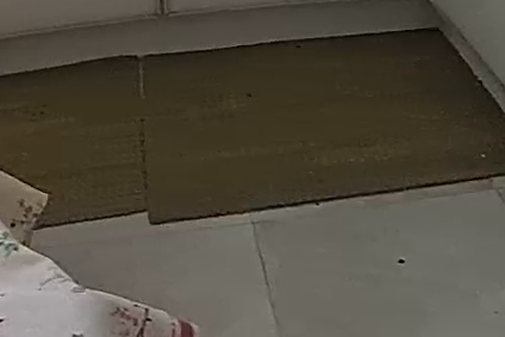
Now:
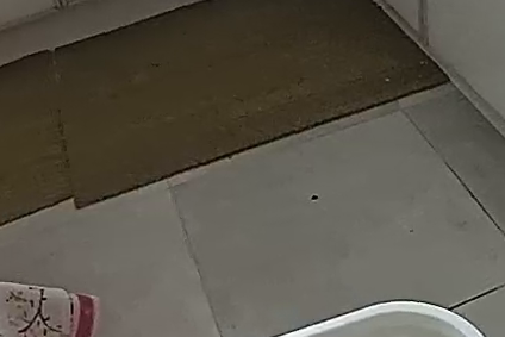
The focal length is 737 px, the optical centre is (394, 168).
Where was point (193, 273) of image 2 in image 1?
[267, 315]
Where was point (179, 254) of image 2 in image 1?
[254, 292]
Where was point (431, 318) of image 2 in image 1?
out of view
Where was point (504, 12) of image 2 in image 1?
out of view
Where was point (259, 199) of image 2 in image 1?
[343, 252]
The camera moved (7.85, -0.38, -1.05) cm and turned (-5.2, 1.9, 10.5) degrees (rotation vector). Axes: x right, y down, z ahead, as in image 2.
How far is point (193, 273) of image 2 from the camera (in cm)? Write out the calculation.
In image 1: (267, 315)
Lens distortion: too large to triangulate
Depth ≈ 72.3 cm
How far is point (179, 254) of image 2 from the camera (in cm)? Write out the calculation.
In image 1: (254, 292)
Lens distortion: too large to triangulate
Depth ≈ 74.3 cm
